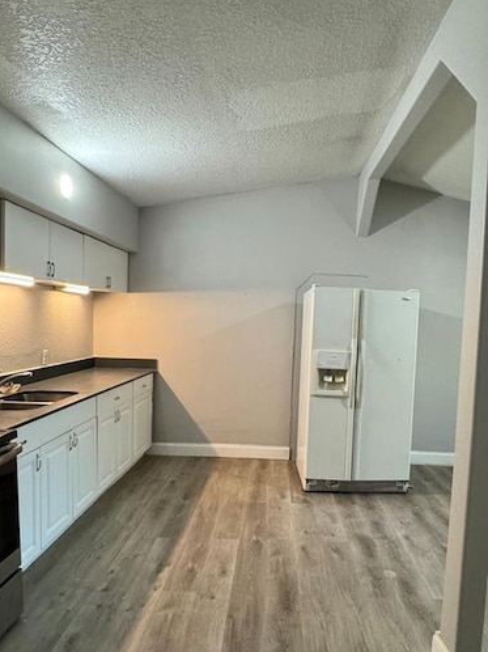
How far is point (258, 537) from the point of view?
9.89ft

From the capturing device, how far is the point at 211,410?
190 inches

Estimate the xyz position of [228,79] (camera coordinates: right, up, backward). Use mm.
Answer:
(-64, 1242, -2473)

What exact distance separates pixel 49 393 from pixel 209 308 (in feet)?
6.41

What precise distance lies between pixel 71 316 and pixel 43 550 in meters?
2.17

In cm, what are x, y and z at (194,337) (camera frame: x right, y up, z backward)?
(-48, -14, -485)

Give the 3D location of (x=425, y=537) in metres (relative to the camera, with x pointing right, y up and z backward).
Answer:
(1.25, -1.45, -3.00)

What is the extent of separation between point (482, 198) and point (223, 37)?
1308 millimetres

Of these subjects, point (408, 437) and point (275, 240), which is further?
point (275, 240)

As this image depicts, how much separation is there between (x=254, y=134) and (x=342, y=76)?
858 millimetres

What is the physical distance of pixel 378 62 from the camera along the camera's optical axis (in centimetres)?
242

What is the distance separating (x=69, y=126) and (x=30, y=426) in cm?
173

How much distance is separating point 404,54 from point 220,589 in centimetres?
291

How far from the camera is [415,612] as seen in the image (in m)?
2.19

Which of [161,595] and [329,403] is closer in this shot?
[161,595]

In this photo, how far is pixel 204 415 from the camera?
4.82m

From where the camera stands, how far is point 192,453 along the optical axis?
15.8ft

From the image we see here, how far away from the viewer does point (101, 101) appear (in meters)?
2.62

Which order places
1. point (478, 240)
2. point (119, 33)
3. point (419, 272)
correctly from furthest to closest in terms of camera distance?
point (419, 272), point (119, 33), point (478, 240)

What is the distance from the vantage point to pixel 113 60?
2.23 m

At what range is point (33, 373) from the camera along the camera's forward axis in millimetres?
3682

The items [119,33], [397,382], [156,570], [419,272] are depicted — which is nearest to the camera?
[119,33]

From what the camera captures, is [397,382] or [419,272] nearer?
[397,382]
